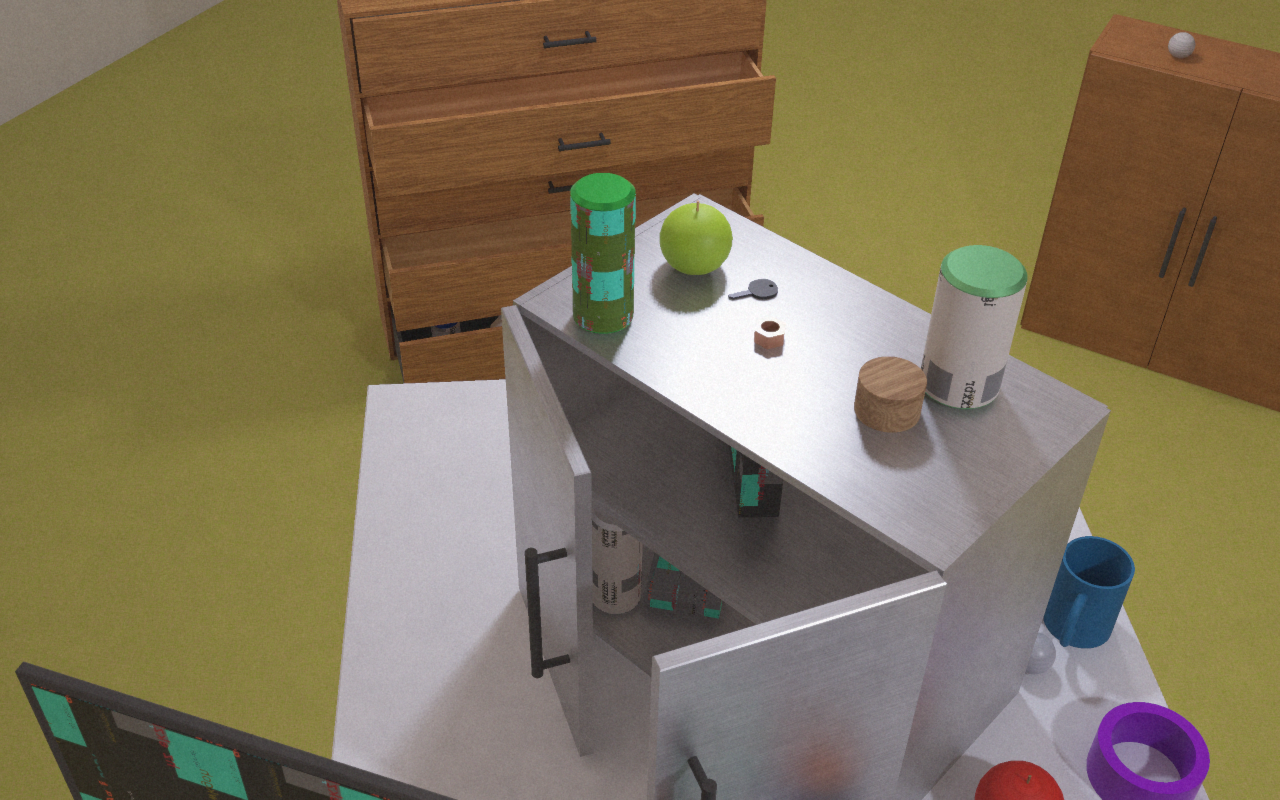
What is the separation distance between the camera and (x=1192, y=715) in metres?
2.34

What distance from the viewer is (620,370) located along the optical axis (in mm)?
1159

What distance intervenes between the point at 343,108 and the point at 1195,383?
2308 millimetres

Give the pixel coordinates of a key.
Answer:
[758, 290]

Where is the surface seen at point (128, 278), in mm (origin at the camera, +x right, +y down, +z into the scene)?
(-1188, -282, 3210)

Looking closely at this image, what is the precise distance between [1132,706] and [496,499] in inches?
27.68

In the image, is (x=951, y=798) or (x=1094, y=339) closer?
(x=951, y=798)

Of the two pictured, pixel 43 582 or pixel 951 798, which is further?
pixel 43 582

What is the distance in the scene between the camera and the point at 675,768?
3.313 feet

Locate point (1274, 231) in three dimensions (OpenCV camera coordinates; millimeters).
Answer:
(1238, -329, 2697)

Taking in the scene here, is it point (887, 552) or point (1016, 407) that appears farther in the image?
point (887, 552)

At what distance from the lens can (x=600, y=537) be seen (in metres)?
1.36

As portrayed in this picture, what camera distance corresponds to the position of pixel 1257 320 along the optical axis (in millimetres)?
2824

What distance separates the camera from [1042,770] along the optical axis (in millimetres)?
1235

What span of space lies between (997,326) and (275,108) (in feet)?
10.20

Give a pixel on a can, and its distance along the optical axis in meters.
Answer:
[972, 325], 1.064 meters

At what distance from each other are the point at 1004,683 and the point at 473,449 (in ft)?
2.17

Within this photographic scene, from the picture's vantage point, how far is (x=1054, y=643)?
4.678 feet

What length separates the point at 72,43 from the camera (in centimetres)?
382.7
